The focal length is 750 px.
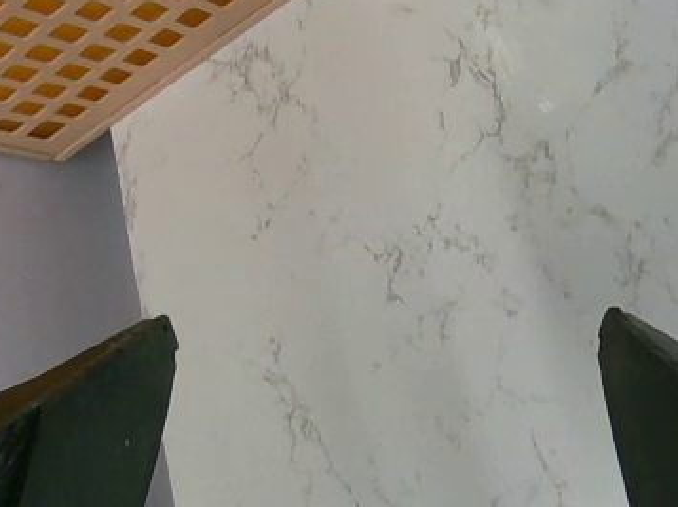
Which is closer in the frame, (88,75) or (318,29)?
(318,29)

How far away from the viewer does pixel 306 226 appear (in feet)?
1.15

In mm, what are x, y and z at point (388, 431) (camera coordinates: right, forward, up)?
(21, 317, -76)

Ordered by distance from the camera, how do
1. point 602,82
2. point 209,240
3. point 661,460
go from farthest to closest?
point 209,240, point 602,82, point 661,460

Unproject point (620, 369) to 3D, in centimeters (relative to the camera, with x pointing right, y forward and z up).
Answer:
(5.1, 13.2, -2.1)

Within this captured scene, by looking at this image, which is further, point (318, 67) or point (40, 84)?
point (40, 84)

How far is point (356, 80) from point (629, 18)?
4.86 inches

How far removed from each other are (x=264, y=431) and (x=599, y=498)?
0.16 meters

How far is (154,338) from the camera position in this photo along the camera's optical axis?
13.9 cm

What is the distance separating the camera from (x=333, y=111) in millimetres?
344

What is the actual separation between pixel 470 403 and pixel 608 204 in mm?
95

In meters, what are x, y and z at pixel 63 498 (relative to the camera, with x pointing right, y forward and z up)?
(-0.036, 0.102, -0.033)

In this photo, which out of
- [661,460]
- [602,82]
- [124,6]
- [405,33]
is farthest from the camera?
[124,6]

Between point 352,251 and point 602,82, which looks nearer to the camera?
point 602,82

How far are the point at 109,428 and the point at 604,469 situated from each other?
0.659 feet

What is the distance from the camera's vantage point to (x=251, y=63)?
37.8cm

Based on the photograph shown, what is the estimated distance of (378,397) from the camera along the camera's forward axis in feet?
1.05

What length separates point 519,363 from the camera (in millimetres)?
283

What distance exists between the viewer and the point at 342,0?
0.34m

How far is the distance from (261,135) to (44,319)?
17.1 centimetres

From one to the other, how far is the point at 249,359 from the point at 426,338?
3.96 inches

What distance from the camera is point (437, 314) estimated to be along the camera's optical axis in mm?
306

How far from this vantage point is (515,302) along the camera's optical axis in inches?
11.24
